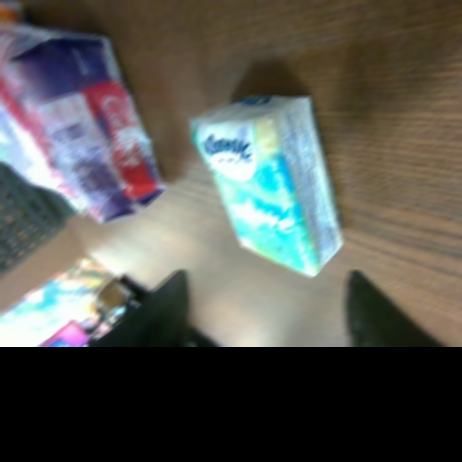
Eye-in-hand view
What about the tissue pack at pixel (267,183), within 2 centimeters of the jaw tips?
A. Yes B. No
B
